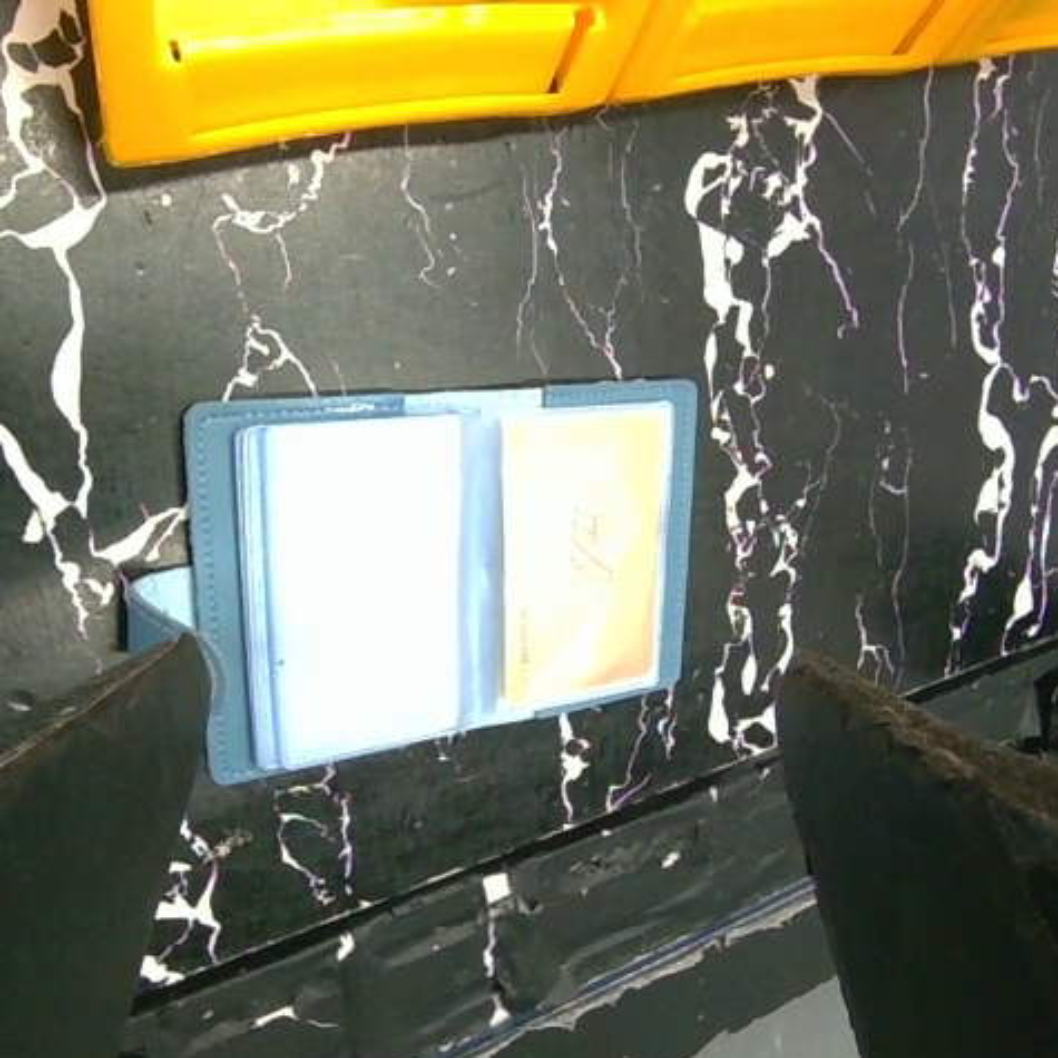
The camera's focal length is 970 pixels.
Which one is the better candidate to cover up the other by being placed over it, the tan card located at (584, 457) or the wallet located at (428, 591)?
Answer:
the wallet
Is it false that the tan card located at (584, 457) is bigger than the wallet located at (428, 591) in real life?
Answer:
yes
